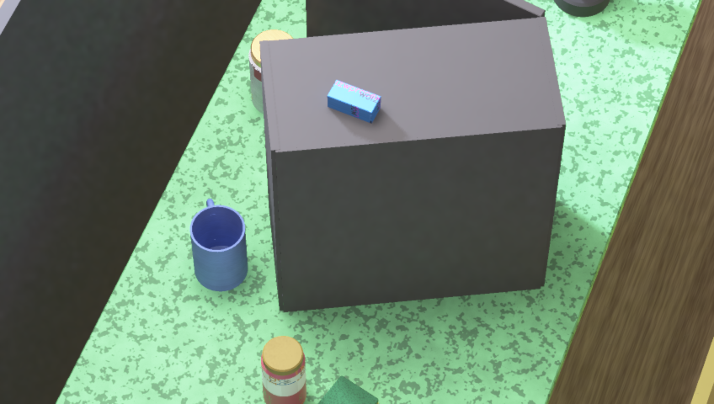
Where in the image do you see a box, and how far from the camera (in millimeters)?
[354, 101], 3084 millimeters

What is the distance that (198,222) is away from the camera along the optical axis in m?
3.404

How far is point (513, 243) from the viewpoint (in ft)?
10.939

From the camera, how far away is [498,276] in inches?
134.18

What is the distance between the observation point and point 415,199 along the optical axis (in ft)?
10.518

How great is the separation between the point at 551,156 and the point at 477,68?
0.515 ft

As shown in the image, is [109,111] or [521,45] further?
[109,111]

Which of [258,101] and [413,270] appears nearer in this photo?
[413,270]

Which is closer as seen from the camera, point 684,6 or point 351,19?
point 351,19

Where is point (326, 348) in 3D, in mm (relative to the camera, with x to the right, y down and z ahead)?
(-45, 215, 3396)

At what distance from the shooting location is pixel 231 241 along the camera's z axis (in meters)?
3.472

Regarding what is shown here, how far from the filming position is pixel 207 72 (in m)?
4.153

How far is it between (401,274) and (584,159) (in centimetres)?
39.1

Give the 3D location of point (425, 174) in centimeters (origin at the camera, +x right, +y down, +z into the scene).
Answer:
(9.3, -3.7, 315.7)

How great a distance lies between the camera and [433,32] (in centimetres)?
318.0

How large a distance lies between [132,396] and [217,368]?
0.130 metres

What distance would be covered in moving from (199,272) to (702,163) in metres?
1.337

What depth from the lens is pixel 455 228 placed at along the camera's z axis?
3282 mm
